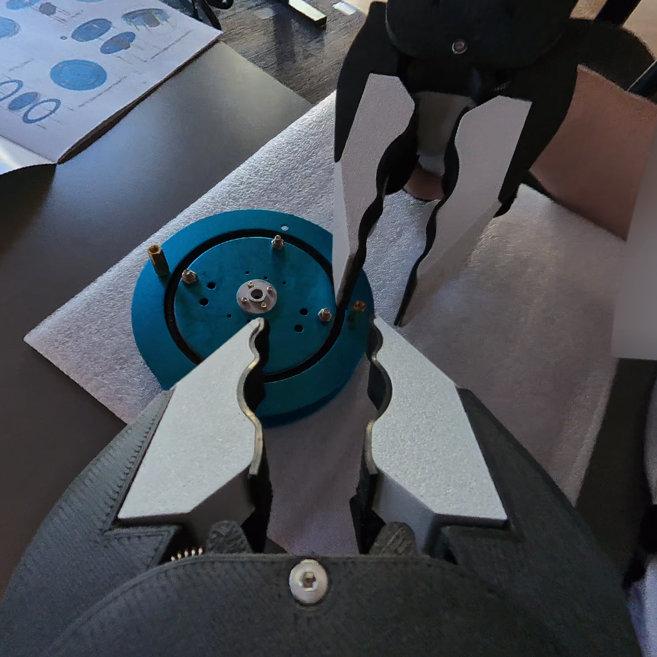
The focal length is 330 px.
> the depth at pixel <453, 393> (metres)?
approximately 0.091 metres
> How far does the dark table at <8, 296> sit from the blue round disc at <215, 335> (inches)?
approximately 5.1 inches
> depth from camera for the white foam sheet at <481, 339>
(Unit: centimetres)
approximately 20.6 centimetres
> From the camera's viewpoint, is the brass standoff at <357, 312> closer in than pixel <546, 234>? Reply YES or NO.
YES
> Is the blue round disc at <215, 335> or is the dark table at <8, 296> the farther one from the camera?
the dark table
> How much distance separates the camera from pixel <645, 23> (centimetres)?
approximately 224.2 centimetres
